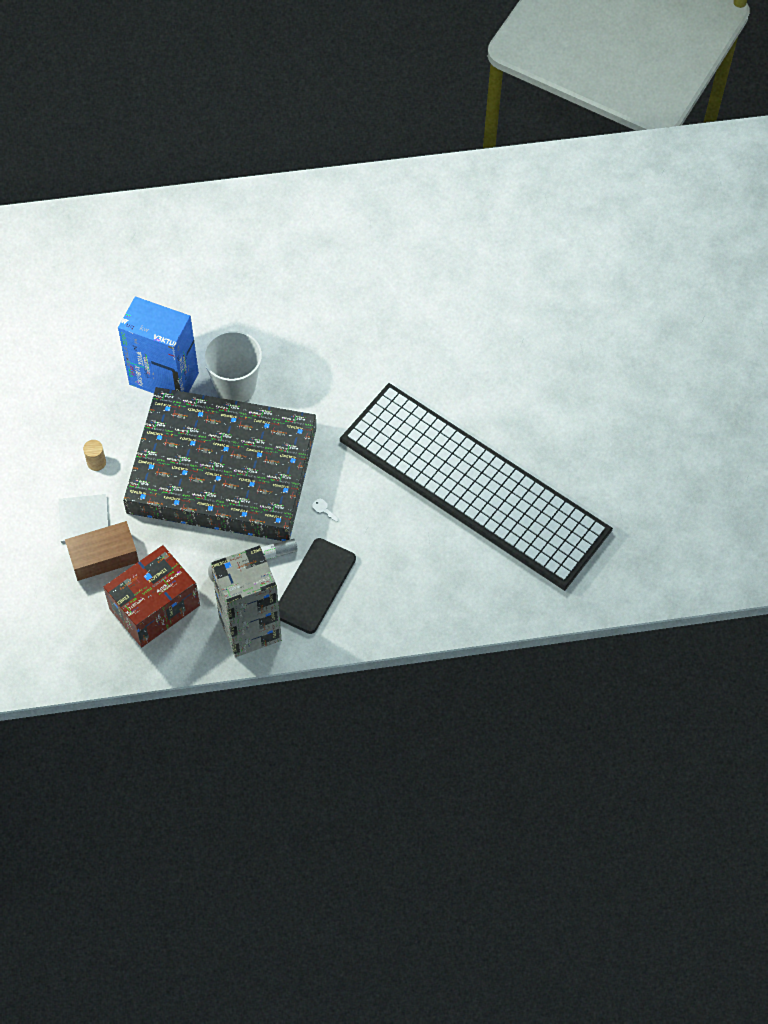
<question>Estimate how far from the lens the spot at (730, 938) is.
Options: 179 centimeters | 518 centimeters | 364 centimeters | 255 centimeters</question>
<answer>364 centimeters</answer>
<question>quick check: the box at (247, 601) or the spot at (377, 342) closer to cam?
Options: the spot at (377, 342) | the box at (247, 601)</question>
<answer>the box at (247, 601)</answer>
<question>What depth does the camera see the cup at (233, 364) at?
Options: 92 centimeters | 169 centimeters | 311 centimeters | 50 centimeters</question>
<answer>311 centimeters</answer>
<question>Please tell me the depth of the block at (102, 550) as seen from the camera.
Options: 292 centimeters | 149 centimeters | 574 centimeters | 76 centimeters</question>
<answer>292 centimeters</answer>
